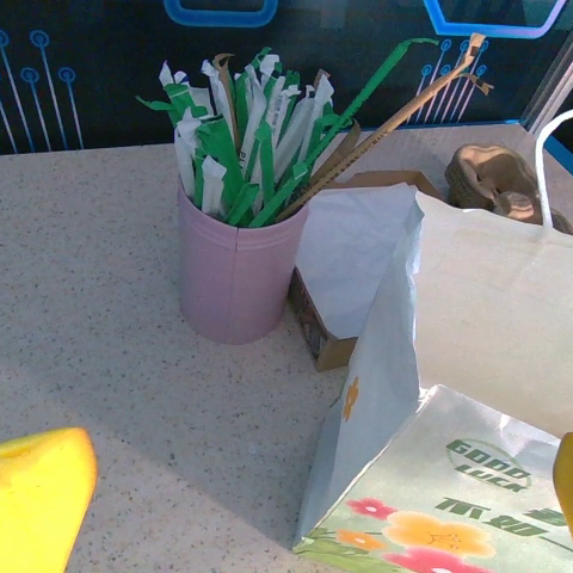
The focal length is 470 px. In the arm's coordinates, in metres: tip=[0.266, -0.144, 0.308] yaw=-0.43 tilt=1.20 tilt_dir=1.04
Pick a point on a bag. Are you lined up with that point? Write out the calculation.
Bag: pixel (511, 337)
Spot straight below the gripper: below the picture
Error right in the picture ≈ 0.144 m
Error up in the picture ≈ 0.127 m
Picture right, in the arm's axes = (cos(yaw), sin(yaw)) = (cos(-0.43), sin(-0.43)) = (0.909, -0.417)
Picture up, in the arm's axes = (-sin(yaw), cos(yaw)) = (0.417, 0.909)
Move = error right · picture right + error up · picture up = 0.144 · (0.909, -0.417) + 0.127 · (0.417, 0.909) = (0.184, 0.055) m
Target = tip + move = (0.266, -0.144) + (0.184, 0.055) = (0.450, -0.089) m
Length of the move = √(0.184² + 0.055²) = 0.192 m
Lined up (within 0.02 m)? 0.192 ≥ 0.02, so no
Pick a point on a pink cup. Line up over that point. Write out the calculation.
Pink cup: pixel (235, 269)
Spot straight below the gripper: below the picture
Error right in the picture ≈ -0.027 m
Error up in the picture ≈ 0.208 m
Picture right, in the arm's axes = (cos(yaw), sin(yaw)) = (cos(-0.43), sin(-0.43)) = (0.909, -0.417)
Picture up, in the arm's axes = (-sin(yaw), cos(yaw)) = (0.417, 0.909)
Move = error right · picture right + error up · picture up = -0.027 · (0.909, -0.417) + 0.208 · (0.417, 0.909) = (0.062, 0.200) m
Target = tip + move = (0.266, -0.144) + (0.062, 0.200) = (0.328, 0.056) m
Length of the move = √(0.062² + 0.200²) = 0.209 m
Lined up already (within 0.02 m)? 0.209 ≥ 0.02, so no
